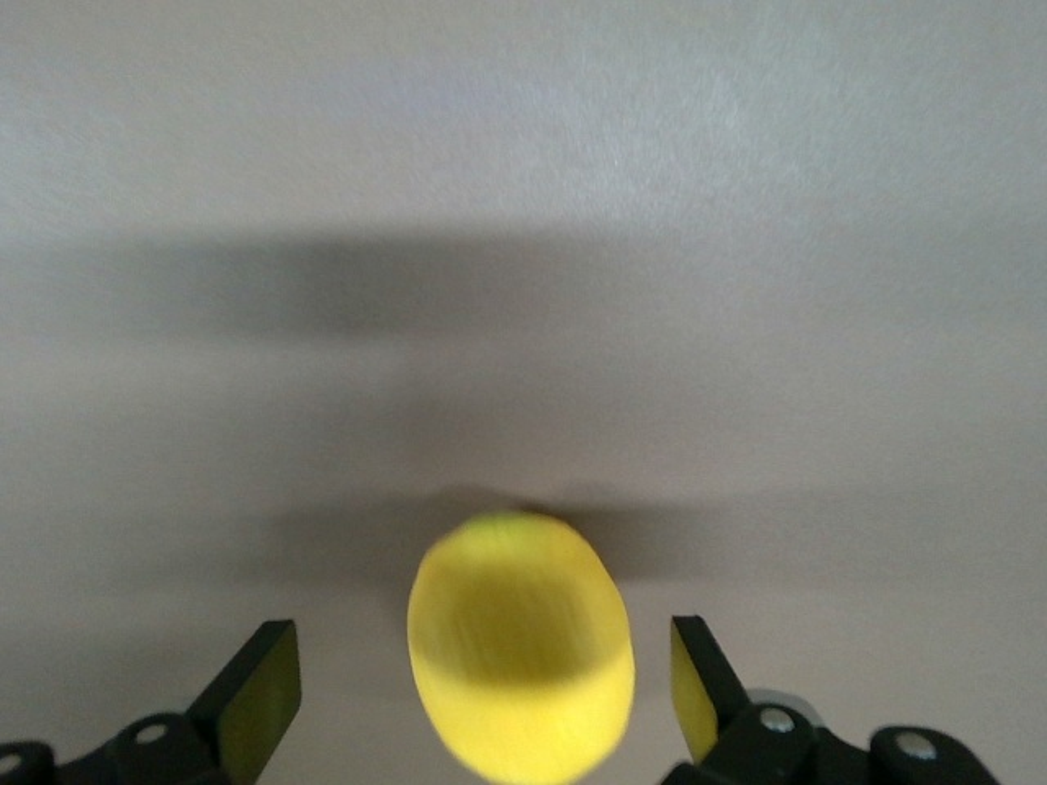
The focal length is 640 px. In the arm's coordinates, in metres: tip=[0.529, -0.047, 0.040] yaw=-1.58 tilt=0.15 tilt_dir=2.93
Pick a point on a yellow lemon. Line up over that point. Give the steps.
Yellow lemon: at (521, 646)
Spot straight below the gripper: (486, 625)
Gap right in the image ≈ 0.009 m
Gap up in the image ≈ 0.002 m
Image right, in the arm's axes = (cos(yaw), sin(yaw)) = (cos(-1.58), sin(-1.58)) = (-0.009, -1.000)
Image up, in the arm's axes = (-sin(yaw), cos(yaw)) = (1.000, -0.009)
Move = gap right × image right + gap up × image up = 0.009 × (-0.009, -1.000) + 0.002 × (1.000, -0.009) = (0.002, -0.009) m
Target = tip + move = (0.529, -0.047) + (0.002, -0.009) = (0.531, -0.056) m
Distance to move = √(0.002² + (-0.009)²) = 0.009 m
Lined up already (within 0.02 m)? 0.009 < 0.02, so yes
